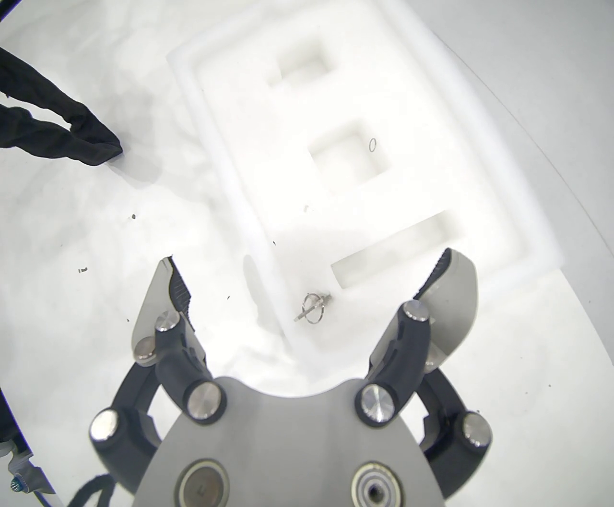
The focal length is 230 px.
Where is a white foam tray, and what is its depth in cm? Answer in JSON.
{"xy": [290, 90], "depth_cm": 18.9}
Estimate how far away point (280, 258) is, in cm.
18.2
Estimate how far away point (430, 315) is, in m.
0.078
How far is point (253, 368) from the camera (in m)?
0.214
